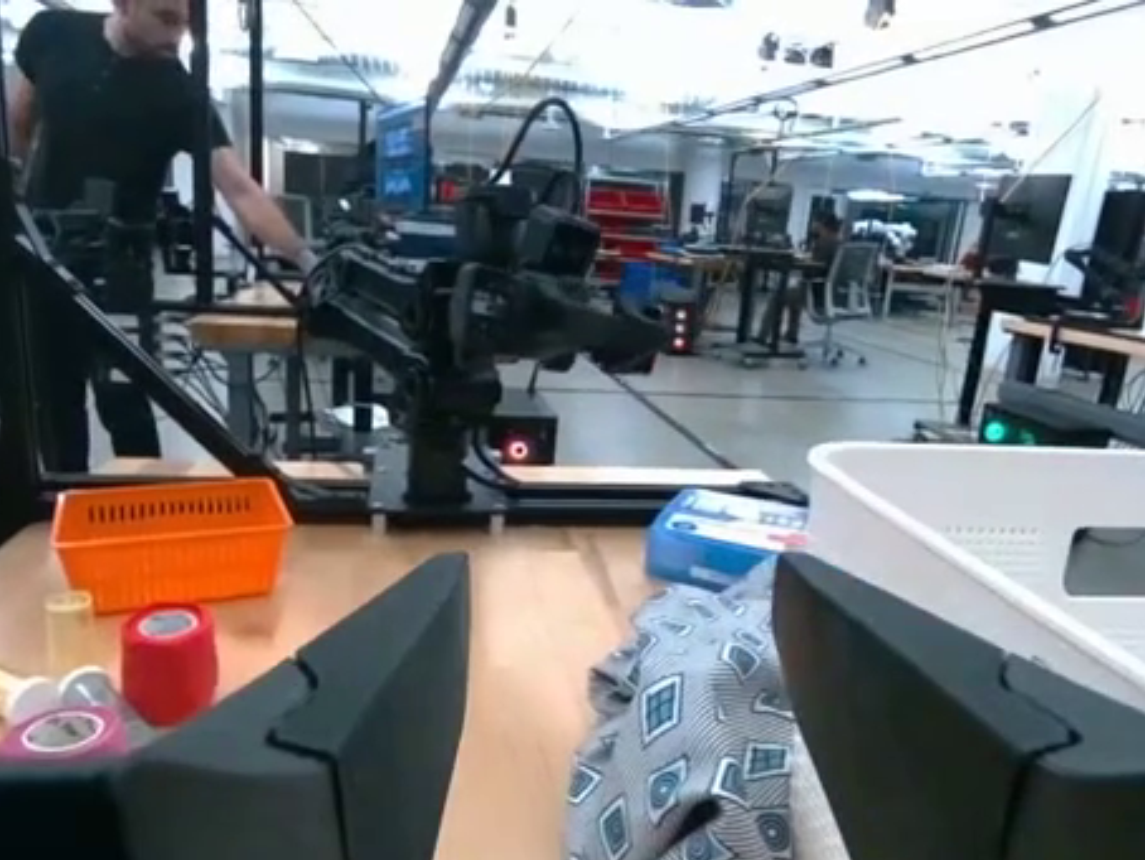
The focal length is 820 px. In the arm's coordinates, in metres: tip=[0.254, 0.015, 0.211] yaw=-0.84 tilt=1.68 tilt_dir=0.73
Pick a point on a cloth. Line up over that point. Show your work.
Cloth: pixel (679, 841)
Spot straight below the gripper: below the image
Error right in the image ≈ 0.036 m
Error up in the image ≈ 0.114 m
Image right, in the arm's axes = (cos(yaw), sin(yaw)) = (cos(-0.84), sin(-0.84)) = (0.667, -0.745)
Image up, in the arm's axes = (-sin(yaw), cos(yaw)) = (0.745, 0.667)
Move = error right · image right + error up · image up = 0.036 · (0.667, -0.745) + 0.114 · (0.745, 0.667) = (0.109, 0.049) m
Target = tip + move = (0.254, 0.015) + (0.109, 0.049) = (0.363, 0.064) m
Distance to move = √(0.109² + 0.049²) = 0.120 m
Lined up to begin with (within 0.02 m)? 0.120 ≥ 0.02, so no
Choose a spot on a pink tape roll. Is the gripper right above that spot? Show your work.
Pink tape roll: pixel (81, 732)
Spot straight below the gripper: below the image
Error right in the image ≈ -0.209 m
Error up in the image ≈ 0.214 m
Image right, in the arm's axes = (cos(yaw), sin(yaw)) = (cos(-0.84), sin(-0.84)) = (0.667, -0.745)
Image up, in the arm's axes = (-sin(yaw), cos(yaw)) = (0.745, 0.667)
Move = error right · image right + error up · image up = -0.209 · (0.667, -0.745) + 0.214 · (0.745, 0.667) = (0.020, 0.298) m
Target = tip + move = (0.254, 0.015) + (0.020, 0.298) = (0.274, 0.313) m
Distance to move = √(0.020² + 0.298²) = 0.299 m
Lined up (within 0.02 m)? 0.299 ≥ 0.02, so no
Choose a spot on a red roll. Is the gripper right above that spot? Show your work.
Red roll: pixel (170, 644)
Spot straight below the gripper: below the image
Error right in the image ≈ -0.206 m
Error up in the image ≈ 0.295 m
Image right, in the arm's axes = (cos(yaw), sin(yaw)) = (cos(-0.84), sin(-0.84)) = (0.667, -0.745)
Image up, in the arm's axes = (-sin(yaw), cos(yaw)) = (0.745, 0.667)
Move = error right · image right + error up · image up = -0.206 · (0.667, -0.745) + 0.295 · (0.745, 0.667) = (0.082, 0.350) m
Target = tip + move = (0.254, 0.015) + (0.082, 0.350) = (0.336, 0.365) m
Distance to move = √(0.082² + 0.350²) = 0.359 m
Lined up (within 0.02 m)? 0.359 ≥ 0.02, so no
